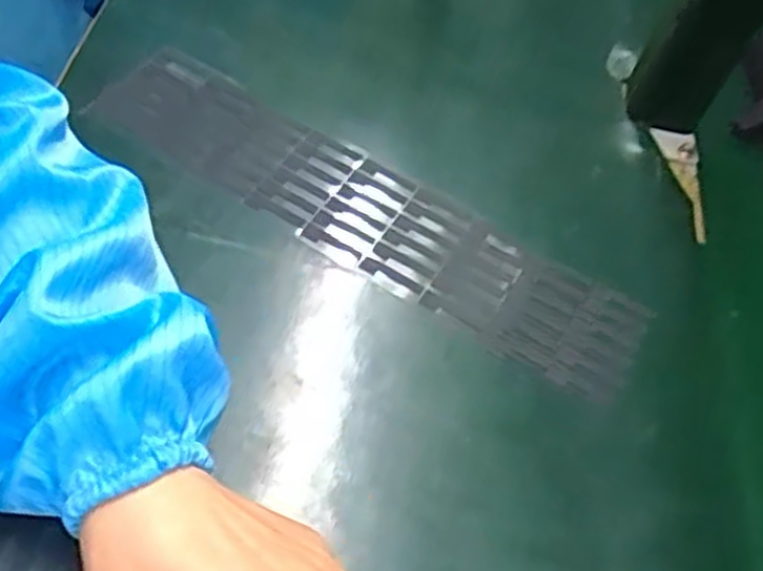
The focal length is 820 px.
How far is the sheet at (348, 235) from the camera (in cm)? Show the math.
Endpoints: (111, 83), (629, 368)
Real size ≈ 33.5 cm
Size in the image = √((629 − 111)² + (368 − 83)²) = 591 px
Distance = focal length × real size / size in the image = 820 × 33.5 / 591 = 46.5 cm
